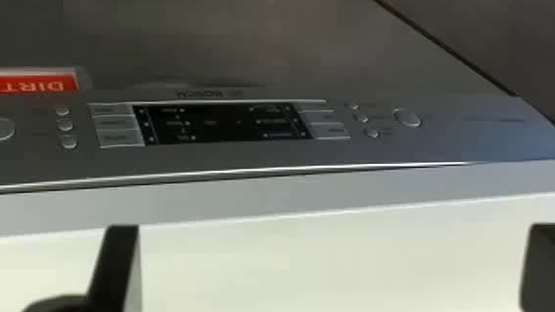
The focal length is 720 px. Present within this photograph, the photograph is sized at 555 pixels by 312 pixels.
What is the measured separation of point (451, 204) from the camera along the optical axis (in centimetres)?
47.5

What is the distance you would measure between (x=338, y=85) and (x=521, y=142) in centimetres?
14.6

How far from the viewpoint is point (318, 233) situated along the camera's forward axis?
1.454ft

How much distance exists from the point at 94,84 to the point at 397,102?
232mm

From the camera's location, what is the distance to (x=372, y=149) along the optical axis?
51.0cm

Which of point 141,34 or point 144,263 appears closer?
point 144,263

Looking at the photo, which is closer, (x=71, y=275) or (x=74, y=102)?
(x=71, y=275)

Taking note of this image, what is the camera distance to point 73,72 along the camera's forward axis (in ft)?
1.715

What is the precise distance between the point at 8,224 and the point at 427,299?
301 millimetres

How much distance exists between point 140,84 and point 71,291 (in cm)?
19.2

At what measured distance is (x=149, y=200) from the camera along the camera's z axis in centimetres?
40.4

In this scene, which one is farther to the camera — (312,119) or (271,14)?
(271,14)

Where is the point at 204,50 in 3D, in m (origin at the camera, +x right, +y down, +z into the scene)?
(-0.064, -0.091, 0.615)

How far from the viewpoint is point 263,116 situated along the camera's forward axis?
1.659 ft

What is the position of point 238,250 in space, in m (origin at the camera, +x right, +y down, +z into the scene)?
(-0.024, 0.056, 0.425)

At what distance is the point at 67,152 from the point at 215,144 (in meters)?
0.097

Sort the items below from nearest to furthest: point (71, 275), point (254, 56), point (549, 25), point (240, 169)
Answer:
point (71, 275)
point (240, 169)
point (254, 56)
point (549, 25)

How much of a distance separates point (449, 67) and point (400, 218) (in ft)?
0.899

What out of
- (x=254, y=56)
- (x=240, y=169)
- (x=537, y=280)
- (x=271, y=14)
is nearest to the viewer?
(x=537, y=280)

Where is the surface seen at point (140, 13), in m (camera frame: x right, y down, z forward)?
(-0.131, -0.137, 0.673)

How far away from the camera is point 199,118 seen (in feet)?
1.590

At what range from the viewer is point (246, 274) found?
0.439 m

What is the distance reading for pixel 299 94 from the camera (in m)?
0.544
